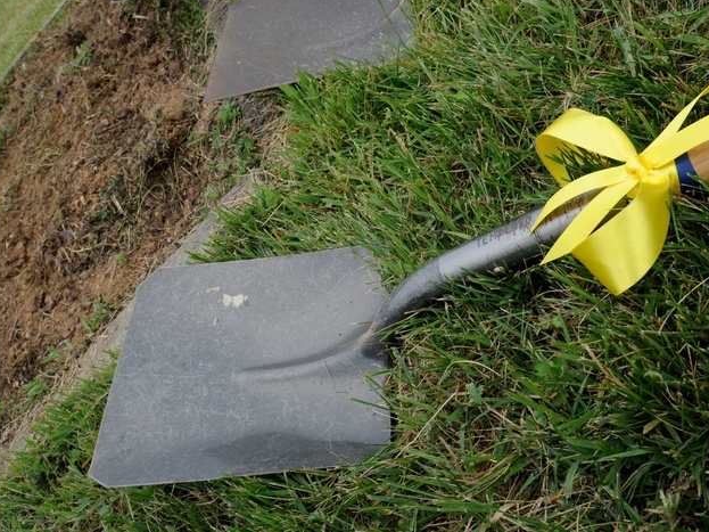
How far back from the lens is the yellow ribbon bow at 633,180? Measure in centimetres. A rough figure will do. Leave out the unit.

51

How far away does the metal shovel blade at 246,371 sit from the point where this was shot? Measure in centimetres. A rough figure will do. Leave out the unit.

70

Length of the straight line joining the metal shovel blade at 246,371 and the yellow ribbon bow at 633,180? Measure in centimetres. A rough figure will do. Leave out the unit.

37

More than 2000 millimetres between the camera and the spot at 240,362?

No.

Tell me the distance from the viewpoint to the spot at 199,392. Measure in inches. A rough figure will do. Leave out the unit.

28

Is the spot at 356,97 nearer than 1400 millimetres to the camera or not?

Yes.

